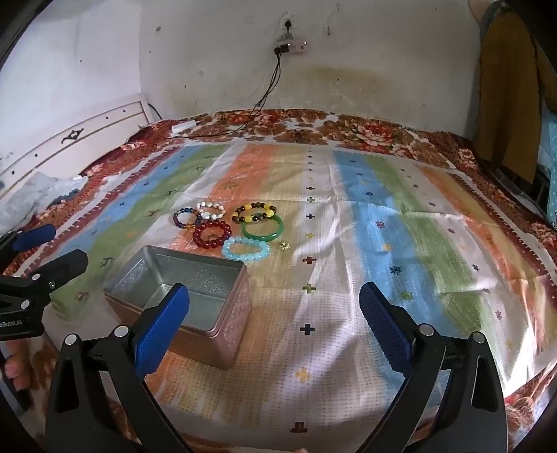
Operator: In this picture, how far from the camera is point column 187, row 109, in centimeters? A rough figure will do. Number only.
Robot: 109
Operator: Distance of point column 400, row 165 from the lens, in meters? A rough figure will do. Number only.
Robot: 0.67
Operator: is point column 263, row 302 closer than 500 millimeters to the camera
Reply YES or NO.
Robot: YES
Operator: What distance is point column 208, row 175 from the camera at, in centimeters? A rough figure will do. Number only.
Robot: 56
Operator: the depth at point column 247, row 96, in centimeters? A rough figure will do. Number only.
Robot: 101
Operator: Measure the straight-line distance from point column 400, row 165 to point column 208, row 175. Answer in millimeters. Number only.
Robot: 663
